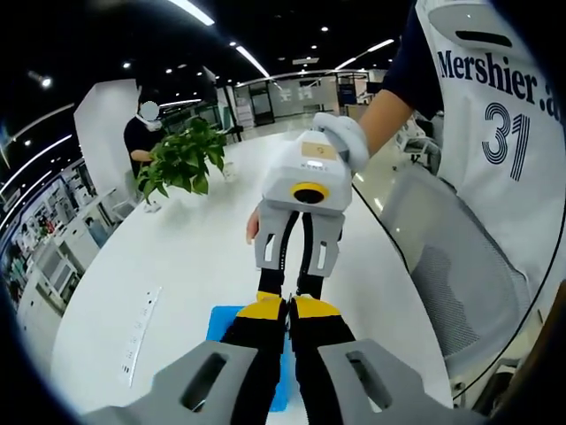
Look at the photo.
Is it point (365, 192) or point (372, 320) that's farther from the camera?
Point (365, 192).
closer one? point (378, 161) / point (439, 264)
Point (439, 264).
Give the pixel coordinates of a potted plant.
(181, 159)
